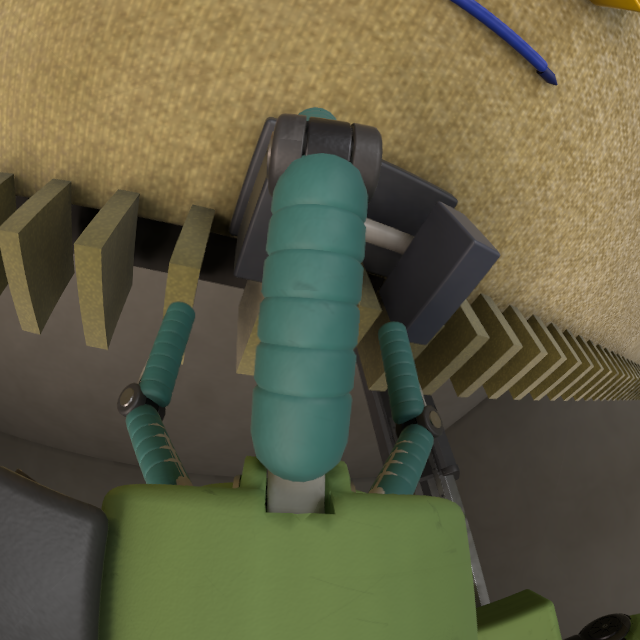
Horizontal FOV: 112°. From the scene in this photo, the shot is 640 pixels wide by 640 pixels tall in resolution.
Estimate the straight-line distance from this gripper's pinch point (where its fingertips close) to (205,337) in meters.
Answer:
1.420

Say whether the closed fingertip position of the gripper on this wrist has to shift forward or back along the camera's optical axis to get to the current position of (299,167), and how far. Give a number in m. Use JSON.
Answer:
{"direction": "back", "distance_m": 0.089}

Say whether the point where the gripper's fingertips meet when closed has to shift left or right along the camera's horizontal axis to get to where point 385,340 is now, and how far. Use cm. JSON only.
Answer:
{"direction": "right", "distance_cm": 4.0}

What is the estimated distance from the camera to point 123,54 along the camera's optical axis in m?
0.115

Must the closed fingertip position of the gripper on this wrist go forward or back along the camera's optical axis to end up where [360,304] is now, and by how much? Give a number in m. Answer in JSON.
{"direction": "forward", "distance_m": 0.059}

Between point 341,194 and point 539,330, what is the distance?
378 millimetres

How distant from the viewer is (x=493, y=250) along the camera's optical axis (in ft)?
0.497

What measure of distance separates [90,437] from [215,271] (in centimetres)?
271.2

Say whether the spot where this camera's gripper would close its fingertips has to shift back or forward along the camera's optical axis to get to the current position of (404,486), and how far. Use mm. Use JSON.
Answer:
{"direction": "back", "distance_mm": 38}

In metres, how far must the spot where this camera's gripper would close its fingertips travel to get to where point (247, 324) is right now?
0.089

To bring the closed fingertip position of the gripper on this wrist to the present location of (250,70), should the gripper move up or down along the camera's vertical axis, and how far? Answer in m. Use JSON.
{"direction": "up", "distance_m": 0.117}

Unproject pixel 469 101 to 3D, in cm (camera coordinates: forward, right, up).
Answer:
(16.3, 9.7, 14.1)

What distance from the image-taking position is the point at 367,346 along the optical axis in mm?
271

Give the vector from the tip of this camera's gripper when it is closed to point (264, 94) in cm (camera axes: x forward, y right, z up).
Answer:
(2.2, -2.1, 10.7)

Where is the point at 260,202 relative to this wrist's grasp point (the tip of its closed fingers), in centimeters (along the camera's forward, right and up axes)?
(1.2, -1.7, 3.4)

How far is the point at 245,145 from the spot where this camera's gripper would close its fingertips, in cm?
10.0

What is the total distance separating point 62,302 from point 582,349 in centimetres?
172.8

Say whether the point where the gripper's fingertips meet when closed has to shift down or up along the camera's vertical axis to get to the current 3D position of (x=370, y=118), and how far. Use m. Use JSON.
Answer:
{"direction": "up", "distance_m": 0.102}

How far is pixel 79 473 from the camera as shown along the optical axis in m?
2.179

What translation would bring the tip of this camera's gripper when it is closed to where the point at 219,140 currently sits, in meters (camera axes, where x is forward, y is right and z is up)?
(0.038, -0.049, 0.086)
